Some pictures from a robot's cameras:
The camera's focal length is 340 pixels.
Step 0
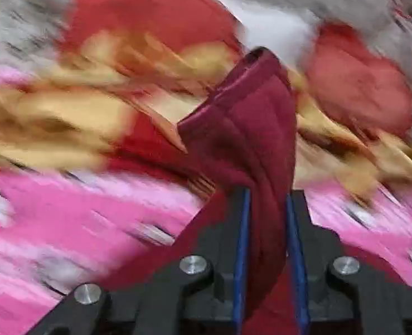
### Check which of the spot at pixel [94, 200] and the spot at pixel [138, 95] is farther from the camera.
I think the spot at pixel [138, 95].

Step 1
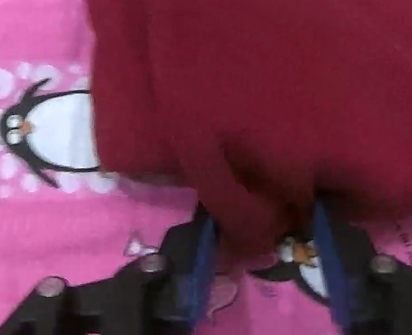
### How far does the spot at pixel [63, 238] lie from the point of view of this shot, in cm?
Estimated at 12.6cm.

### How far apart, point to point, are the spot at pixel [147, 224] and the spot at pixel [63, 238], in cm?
About 3.5cm, straight-line.

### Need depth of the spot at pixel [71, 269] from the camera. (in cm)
12.2cm from the camera.

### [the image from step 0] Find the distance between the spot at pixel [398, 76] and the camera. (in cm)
About 88.8cm.

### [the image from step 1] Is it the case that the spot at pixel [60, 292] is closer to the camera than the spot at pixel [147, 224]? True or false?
true

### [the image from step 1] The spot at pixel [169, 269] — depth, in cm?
Close to 8.6cm.

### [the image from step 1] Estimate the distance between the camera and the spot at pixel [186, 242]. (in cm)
I'd estimate 9.7cm.

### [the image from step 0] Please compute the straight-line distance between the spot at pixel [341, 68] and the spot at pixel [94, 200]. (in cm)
76.6cm or so.

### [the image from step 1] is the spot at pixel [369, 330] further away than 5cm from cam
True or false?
true

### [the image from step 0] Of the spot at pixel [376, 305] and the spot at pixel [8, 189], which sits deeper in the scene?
I think the spot at pixel [8, 189].

